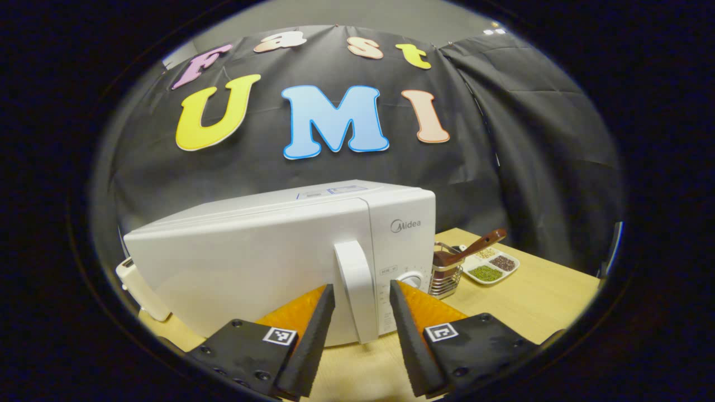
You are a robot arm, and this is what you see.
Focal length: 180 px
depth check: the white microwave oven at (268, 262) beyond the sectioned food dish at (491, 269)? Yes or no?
no
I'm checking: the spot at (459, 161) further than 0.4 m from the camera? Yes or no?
yes
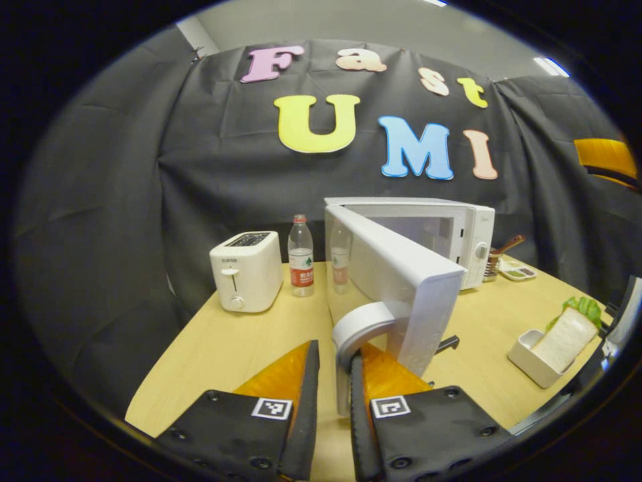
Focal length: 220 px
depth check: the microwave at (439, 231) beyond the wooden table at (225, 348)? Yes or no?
yes
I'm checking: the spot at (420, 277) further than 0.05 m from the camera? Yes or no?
yes
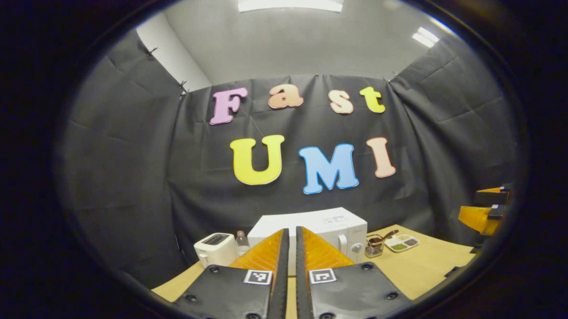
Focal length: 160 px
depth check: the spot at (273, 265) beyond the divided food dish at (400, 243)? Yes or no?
no
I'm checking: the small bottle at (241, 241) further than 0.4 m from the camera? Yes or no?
yes
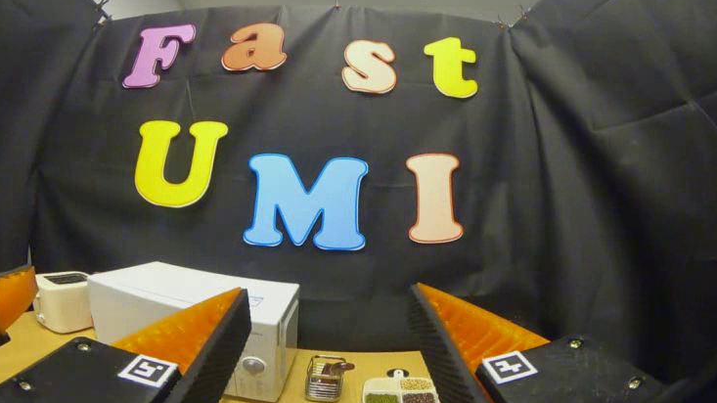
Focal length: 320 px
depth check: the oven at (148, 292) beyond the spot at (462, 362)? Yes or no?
yes
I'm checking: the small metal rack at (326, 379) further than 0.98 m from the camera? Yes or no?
no
